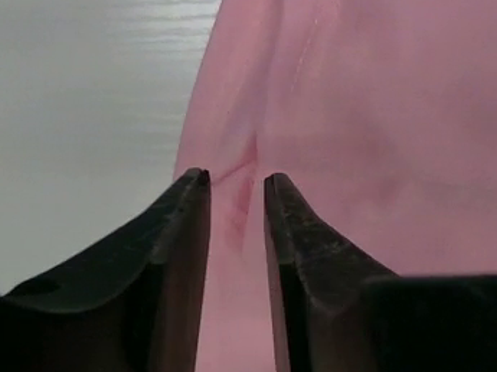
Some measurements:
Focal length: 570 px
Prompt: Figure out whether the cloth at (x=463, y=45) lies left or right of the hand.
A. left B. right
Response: B.

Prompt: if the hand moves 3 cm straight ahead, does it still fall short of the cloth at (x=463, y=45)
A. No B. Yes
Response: B.

